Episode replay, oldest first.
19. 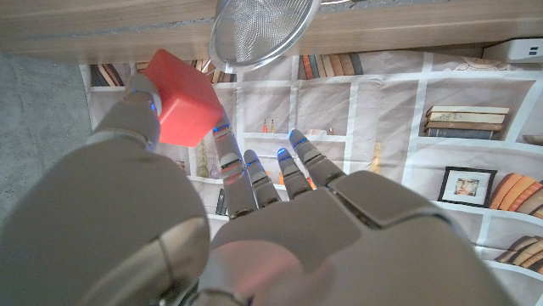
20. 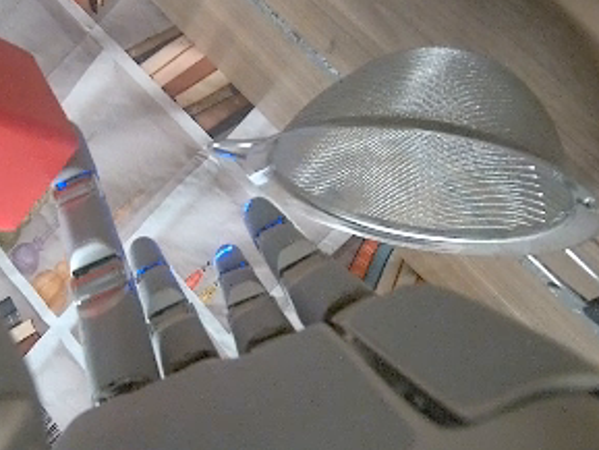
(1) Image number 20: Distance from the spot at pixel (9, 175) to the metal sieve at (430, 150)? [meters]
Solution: As the crow flies, the metal sieve at (430, 150) to the spot at pixel (9, 175) is 0.188 m.
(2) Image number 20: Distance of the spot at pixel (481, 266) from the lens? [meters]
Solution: The distance between the camera and the spot at pixel (481, 266) comes out to 0.410 m.
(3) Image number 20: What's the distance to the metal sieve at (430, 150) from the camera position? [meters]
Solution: The metal sieve at (430, 150) appears at a camera distance of 0.242 m.
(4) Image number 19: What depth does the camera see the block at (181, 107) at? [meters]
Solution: The z-distance from the camera to the block at (181, 107) is 0.117 m.
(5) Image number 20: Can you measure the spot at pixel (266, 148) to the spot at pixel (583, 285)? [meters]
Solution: Measured point to point, the spot at pixel (266, 148) and the spot at pixel (583, 285) are 0.201 m apart.
